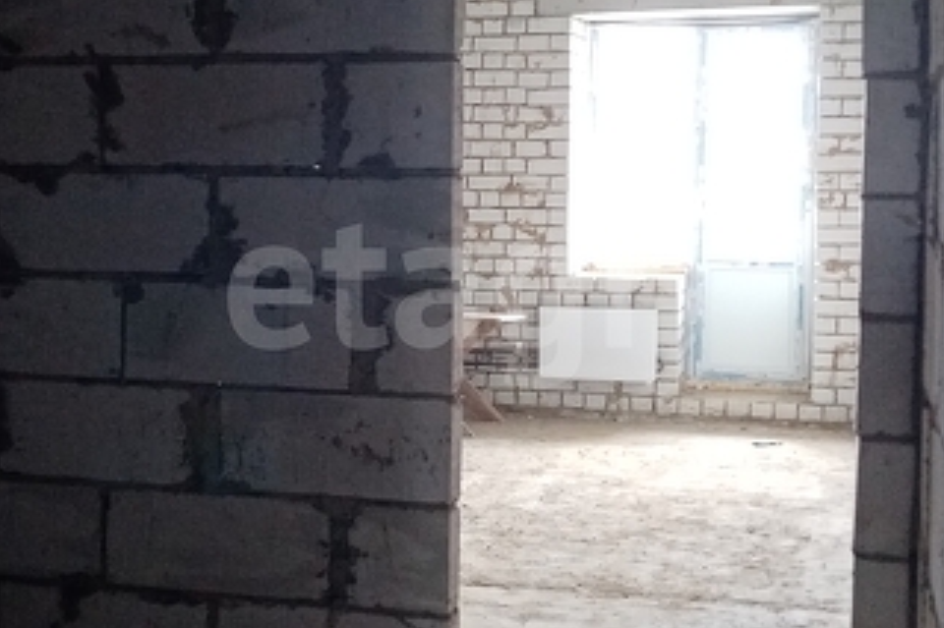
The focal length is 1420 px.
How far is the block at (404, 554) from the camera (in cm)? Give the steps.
Opposite edges: (351, 561), (459, 561)
Actual size ≈ 26.3 cm
Size in pixels = 459 - 351 = 108 px
Distance = focal length × actual size / size in pixels = 1420 × 26.3 / 108 = 345.8 cm
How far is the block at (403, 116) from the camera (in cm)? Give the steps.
Opposite edges: (345, 118), (461, 117)
Actual size ≈ 27.8 cm
Size in pixels = √((461 - 345)² + (118 - 117)²) = 116 px
Distance = focal length × actual size / size in pixels = 1420 × 27.8 / 116 = 340.3 cm
